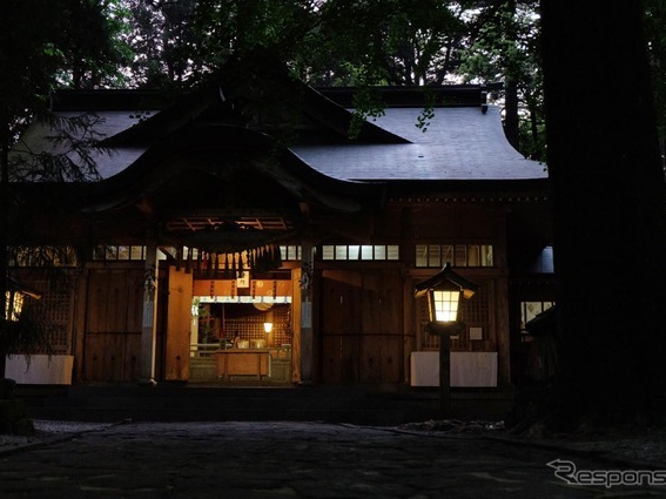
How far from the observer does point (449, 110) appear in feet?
64.7

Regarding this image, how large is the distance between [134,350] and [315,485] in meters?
11.4

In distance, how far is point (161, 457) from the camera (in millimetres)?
5326

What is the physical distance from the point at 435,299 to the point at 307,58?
13.6 feet

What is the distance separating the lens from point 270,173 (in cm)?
1245

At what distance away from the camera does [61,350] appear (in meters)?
14.3

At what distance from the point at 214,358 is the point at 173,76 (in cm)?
1548

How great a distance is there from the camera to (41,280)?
1448cm

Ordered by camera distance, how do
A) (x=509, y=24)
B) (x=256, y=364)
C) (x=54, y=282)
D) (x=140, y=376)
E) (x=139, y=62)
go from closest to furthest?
(x=54, y=282)
(x=509, y=24)
(x=140, y=376)
(x=256, y=364)
(x=139, y=62)

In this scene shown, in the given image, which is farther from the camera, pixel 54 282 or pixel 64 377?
pixel 64 377

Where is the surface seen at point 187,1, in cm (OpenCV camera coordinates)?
(-646, -1099, 2984)

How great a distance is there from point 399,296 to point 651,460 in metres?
9.86

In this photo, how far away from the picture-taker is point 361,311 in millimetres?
14376

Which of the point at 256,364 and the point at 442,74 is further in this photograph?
the point at 442,74

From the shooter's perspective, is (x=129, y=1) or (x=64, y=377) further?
(x=129, y=1)

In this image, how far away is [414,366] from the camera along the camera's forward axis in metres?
13.6

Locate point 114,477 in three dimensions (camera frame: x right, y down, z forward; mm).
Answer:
(-1350, 1409, 4155)

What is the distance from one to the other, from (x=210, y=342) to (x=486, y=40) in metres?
13.6

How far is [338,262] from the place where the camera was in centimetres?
1458

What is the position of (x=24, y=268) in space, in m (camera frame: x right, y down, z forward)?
(-5.94, 0.36, 12.91)

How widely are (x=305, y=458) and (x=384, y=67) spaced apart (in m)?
7.43

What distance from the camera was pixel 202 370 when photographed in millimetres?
18112

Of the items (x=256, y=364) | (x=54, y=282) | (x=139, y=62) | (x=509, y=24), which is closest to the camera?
(x=54, y=282)
